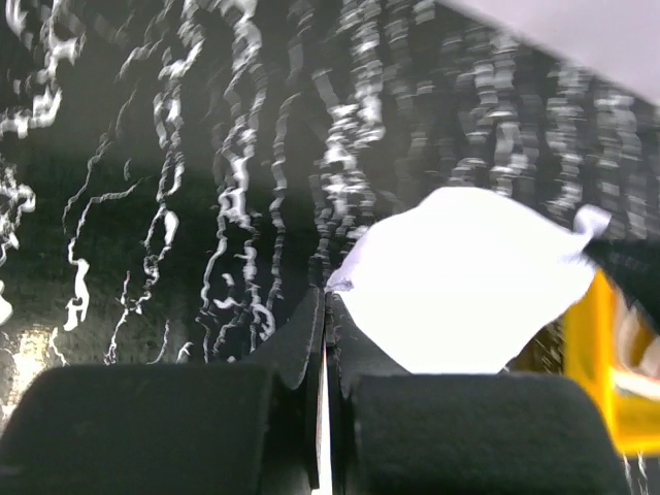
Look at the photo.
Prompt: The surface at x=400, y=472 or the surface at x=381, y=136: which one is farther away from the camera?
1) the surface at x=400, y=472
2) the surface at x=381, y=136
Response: 2

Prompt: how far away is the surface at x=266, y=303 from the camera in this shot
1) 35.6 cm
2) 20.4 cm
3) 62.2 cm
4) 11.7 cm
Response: 1

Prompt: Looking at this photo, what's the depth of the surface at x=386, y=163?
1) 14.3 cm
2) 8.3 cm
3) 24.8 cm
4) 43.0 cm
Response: 4

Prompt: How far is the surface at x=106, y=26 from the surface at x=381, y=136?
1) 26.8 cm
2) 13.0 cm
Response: 1

